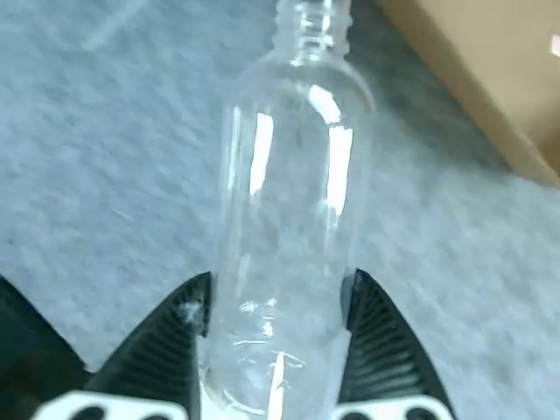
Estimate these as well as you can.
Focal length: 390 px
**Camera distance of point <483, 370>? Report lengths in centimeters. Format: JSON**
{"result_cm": 23.5}

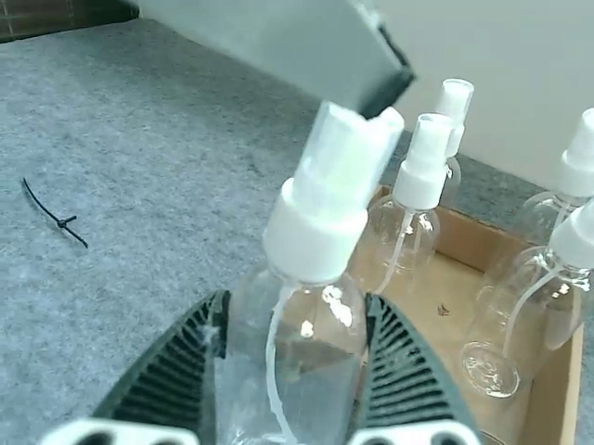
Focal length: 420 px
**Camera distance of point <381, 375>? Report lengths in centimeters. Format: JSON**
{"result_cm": 9.3}

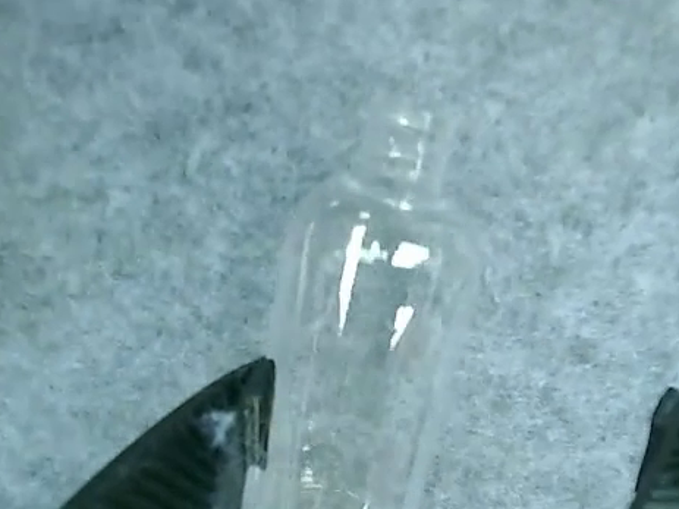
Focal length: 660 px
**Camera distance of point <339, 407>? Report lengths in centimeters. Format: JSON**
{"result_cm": 17.5}

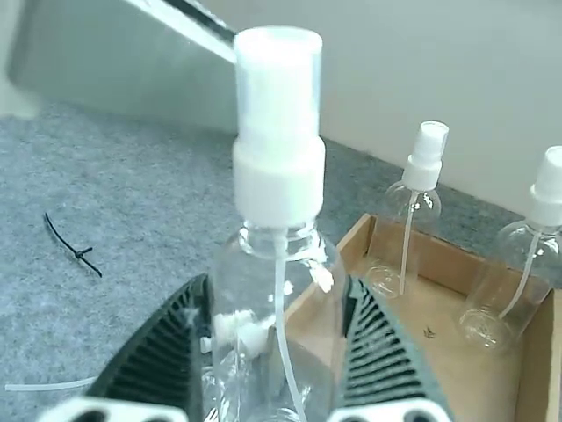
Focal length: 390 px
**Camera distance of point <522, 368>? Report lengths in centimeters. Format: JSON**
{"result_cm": 27.3}

